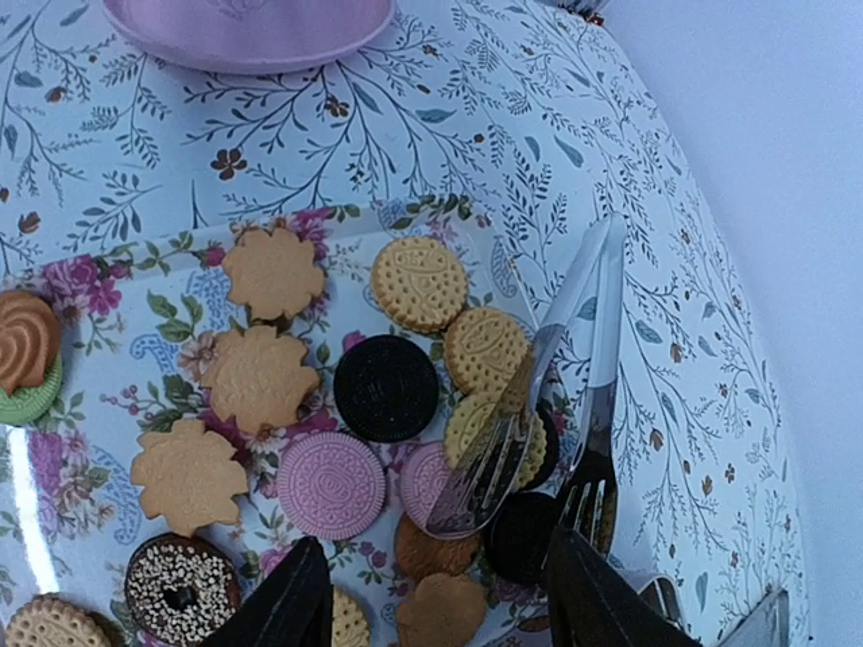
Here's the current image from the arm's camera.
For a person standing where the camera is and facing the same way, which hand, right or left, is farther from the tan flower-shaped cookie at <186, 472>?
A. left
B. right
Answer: B. right
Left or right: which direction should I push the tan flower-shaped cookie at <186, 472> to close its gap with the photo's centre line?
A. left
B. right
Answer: B. right
